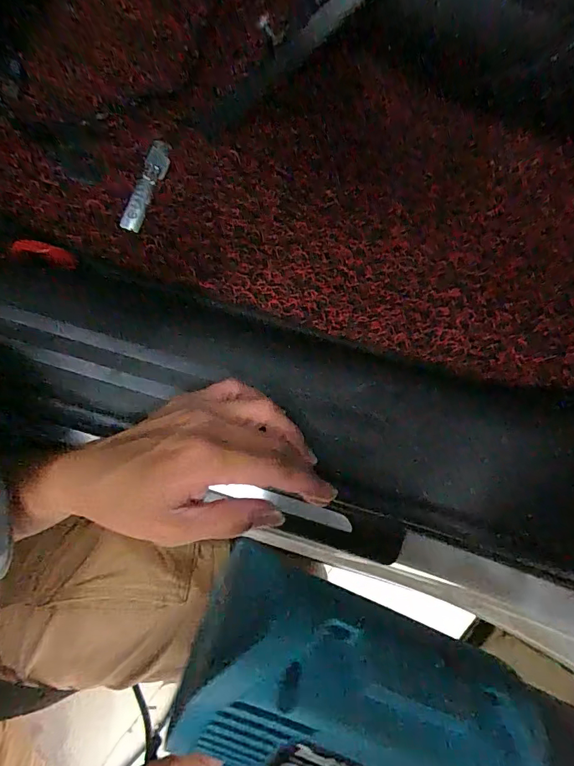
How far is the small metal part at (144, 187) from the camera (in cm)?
31.2
